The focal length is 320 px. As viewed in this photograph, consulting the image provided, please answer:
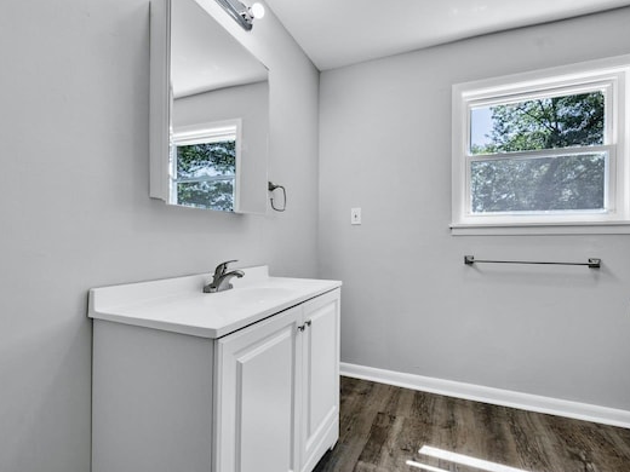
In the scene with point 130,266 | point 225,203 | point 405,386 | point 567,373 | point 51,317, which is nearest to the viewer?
point 51,317

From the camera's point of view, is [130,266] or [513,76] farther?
[513,76]

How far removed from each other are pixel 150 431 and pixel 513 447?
1630 mm

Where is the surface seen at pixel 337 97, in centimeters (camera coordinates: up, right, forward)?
(107, 18, 244)

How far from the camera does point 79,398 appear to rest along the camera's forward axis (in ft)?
3.10

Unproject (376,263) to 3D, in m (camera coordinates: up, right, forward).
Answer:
(-0.20, 0.45, 2.29)

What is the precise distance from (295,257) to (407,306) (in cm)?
86

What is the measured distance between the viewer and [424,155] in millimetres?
2145

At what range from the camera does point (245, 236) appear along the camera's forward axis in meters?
1.65

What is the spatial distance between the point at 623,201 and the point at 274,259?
2.02 m

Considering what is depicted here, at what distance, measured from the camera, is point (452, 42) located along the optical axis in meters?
2.07

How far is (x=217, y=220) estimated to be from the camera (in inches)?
57.5

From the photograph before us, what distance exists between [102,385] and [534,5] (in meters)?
2.63

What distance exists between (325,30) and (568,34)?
4.77 feet

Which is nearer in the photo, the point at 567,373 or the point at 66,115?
the point at 66,115

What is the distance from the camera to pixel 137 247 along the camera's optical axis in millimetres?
1102

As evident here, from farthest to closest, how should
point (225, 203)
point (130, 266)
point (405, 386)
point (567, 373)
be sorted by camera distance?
point (405, 386)
point (567, 373)
point (225, 203)
point (130, 266)

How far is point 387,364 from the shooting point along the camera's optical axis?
2.25m

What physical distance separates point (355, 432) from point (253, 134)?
1628 mm

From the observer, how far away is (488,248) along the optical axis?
1.96 m

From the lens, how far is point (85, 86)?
37.7 inches

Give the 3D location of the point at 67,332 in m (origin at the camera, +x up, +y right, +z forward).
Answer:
(-0.27, -0.68, 0.92)
